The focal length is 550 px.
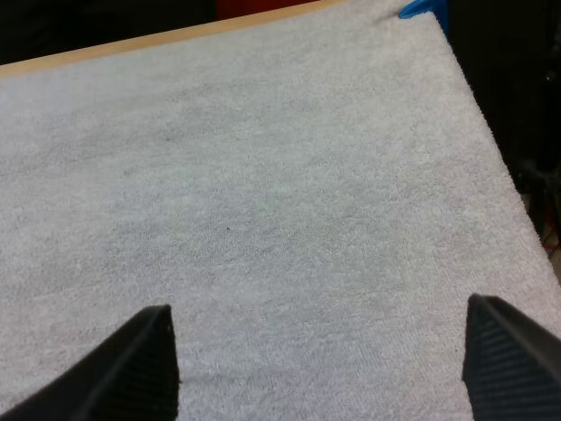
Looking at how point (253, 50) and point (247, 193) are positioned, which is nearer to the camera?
point (247, 193)

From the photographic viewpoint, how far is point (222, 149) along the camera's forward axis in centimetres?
53.0

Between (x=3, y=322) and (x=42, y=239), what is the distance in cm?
8.4

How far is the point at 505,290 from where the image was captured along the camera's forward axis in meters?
0.367

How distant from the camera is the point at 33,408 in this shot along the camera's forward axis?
73mm

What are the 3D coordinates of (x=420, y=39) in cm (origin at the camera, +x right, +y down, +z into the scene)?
(15.1, -18.5, 60.2)

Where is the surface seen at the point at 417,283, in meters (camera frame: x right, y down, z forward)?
(0.096, 0.051, 0.383)

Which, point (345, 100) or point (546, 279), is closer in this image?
point (546, 279)

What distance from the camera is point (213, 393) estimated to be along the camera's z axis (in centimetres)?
35.4

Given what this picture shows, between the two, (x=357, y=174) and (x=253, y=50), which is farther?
(x=253, y=50)

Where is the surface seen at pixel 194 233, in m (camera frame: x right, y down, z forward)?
(-0.072, 0.019, 0.458)

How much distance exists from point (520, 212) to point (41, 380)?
365mm

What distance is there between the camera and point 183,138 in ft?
1.819

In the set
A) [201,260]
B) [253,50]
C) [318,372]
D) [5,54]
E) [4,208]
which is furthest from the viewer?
[5,54]

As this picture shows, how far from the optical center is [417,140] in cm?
48.8

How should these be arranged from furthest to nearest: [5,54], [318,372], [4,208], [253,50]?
1. [5,54]
2. [253,50]
3. [4,208]
4. [318,372]

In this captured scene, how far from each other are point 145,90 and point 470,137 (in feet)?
1.178

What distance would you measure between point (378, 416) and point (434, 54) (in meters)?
0.394

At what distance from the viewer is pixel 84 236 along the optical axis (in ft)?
1.574

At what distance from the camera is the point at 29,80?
69.6cm

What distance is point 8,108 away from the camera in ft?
2.157

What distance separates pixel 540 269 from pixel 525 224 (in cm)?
4.1

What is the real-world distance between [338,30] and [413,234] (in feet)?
1.072
